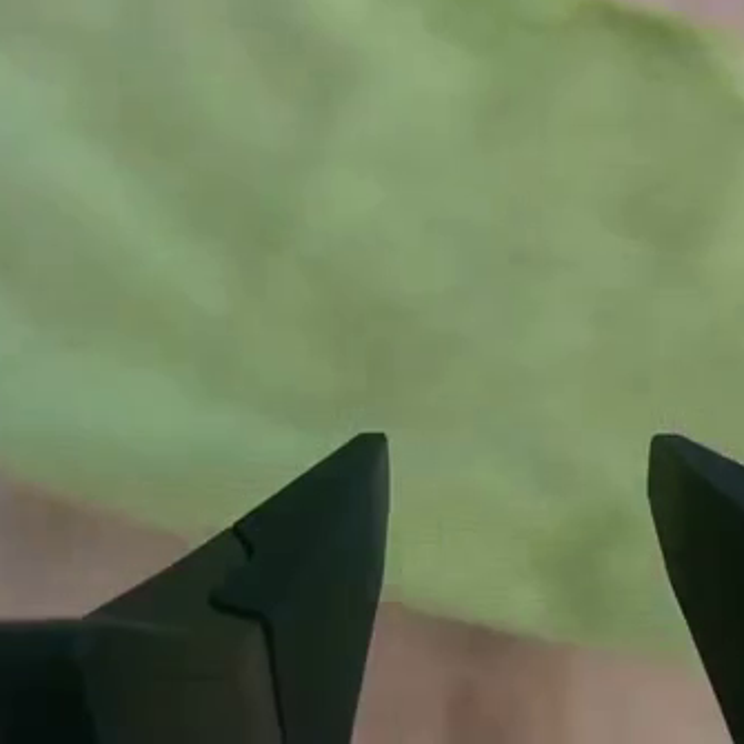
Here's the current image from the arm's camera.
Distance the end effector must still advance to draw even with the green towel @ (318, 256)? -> Around 2.4 in to go.
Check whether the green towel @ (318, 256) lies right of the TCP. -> No
